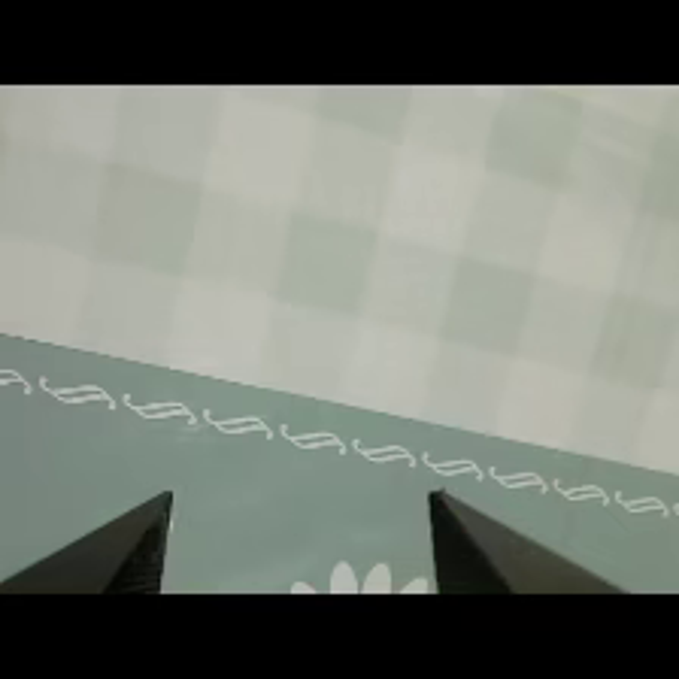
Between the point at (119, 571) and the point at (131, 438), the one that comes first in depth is the point at (119, 571).
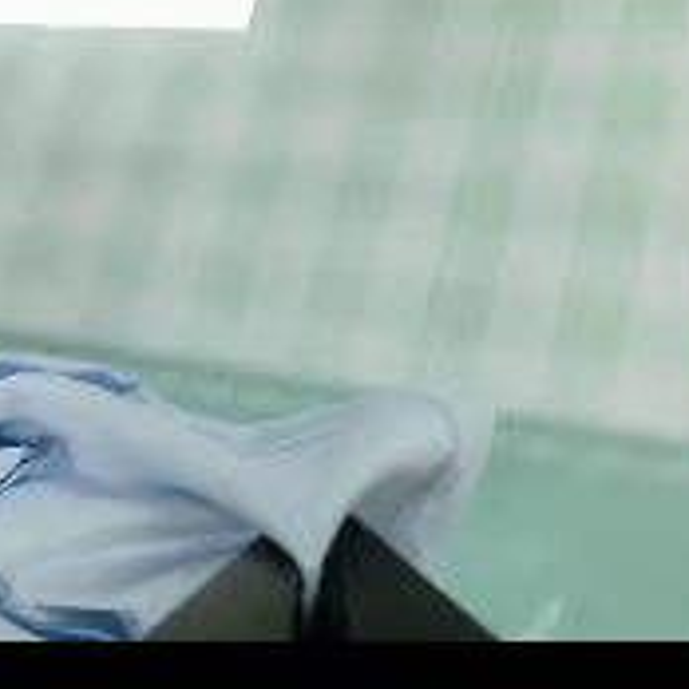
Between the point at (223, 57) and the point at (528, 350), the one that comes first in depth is the point at (528, 350).
